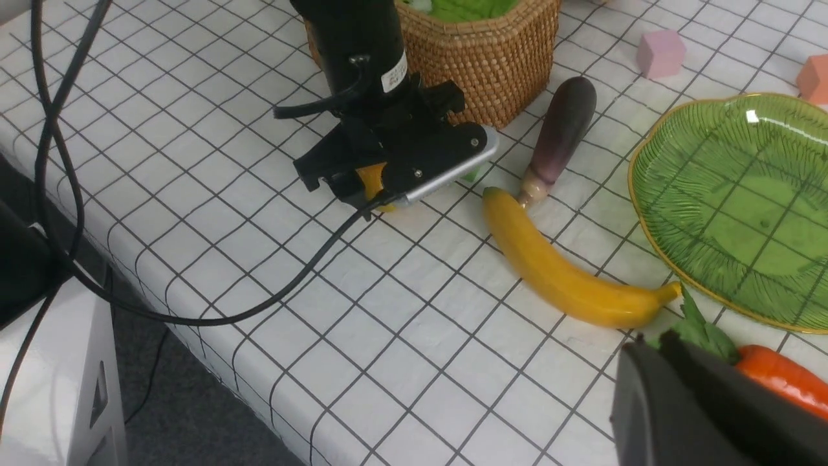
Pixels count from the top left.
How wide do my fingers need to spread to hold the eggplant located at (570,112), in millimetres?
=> 37 mm
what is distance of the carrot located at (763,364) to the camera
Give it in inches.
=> 16.4 in
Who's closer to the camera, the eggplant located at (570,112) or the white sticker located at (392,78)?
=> The white sticker
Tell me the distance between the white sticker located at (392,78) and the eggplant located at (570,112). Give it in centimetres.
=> 23.7 cm
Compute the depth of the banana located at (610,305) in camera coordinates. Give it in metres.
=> 0.459 m
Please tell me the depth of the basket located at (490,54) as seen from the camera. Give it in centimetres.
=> 51.9 cm
